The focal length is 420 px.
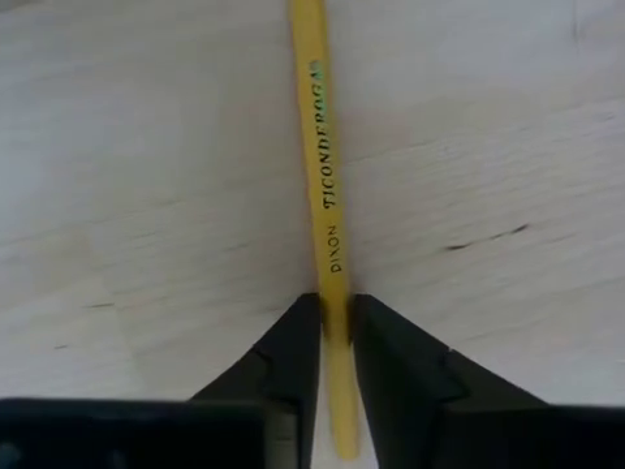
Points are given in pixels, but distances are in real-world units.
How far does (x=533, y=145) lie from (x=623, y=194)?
27 millimetres

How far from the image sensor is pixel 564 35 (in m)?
0.09

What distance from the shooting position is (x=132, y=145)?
0.08 meters

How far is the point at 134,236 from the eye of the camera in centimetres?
8.8

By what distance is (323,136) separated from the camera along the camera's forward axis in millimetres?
88

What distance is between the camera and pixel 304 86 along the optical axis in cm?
8.5

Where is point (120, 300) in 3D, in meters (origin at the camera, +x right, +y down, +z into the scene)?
(-0.043, 0.015, 0.092)

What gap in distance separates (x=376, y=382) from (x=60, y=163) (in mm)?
75

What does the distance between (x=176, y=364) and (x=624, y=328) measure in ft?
0.38

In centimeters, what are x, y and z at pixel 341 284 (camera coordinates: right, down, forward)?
(0.6, 1.1, 9.7)

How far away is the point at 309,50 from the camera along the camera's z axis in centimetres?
8.3

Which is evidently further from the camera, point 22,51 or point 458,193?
point 458,193

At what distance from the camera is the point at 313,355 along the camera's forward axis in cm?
7.8

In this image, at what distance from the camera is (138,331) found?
0.311ft

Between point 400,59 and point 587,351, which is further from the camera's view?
point 587,351

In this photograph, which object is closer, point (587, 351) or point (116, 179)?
point (116, 179)

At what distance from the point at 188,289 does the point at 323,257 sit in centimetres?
3.1

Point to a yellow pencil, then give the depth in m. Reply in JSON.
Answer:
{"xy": [318, 183], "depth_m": 0.091}
